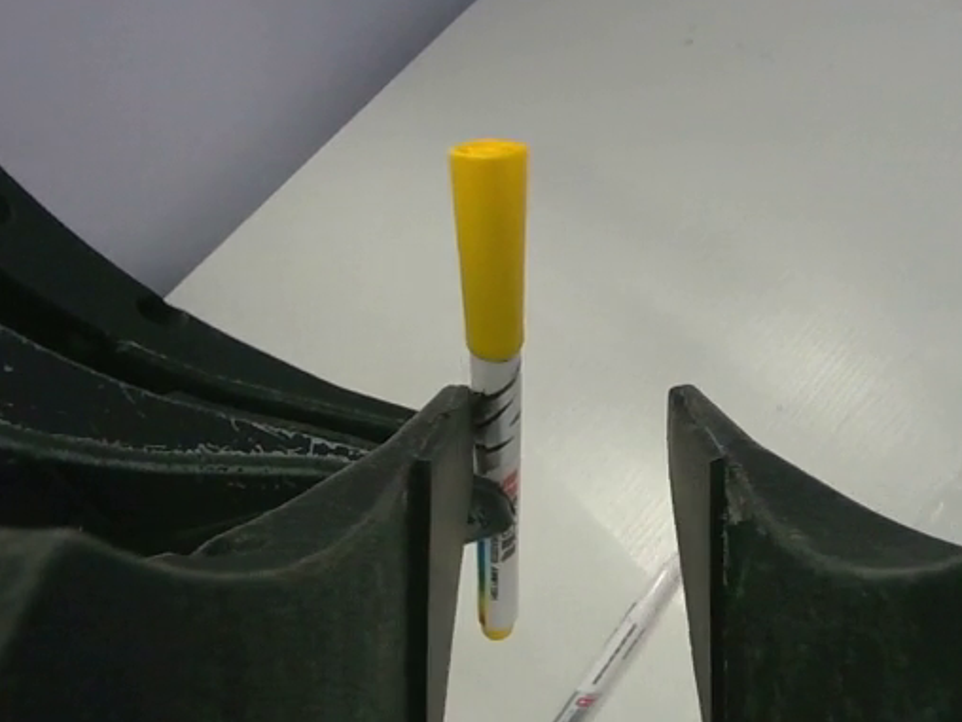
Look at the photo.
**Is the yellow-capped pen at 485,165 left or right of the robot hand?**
left

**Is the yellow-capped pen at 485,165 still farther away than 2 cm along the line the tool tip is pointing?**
no

